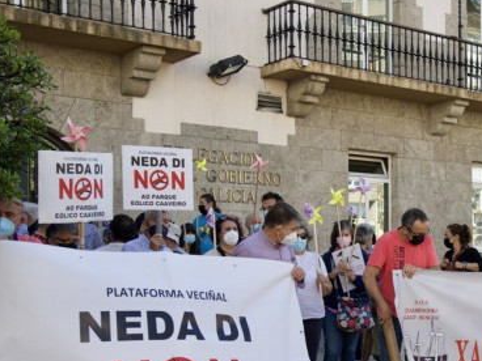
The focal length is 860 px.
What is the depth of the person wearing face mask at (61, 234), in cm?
779.7
